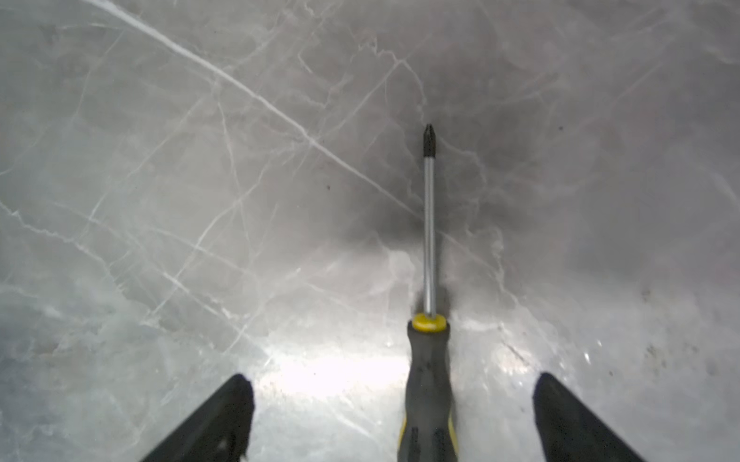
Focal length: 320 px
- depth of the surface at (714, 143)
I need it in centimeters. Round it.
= 11
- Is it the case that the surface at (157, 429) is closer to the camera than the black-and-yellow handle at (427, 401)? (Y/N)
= N
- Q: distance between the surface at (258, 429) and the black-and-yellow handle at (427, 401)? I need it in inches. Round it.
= 4
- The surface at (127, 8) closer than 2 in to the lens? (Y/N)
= N
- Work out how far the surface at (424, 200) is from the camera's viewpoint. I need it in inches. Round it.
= 5
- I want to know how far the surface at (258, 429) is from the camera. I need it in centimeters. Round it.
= 17
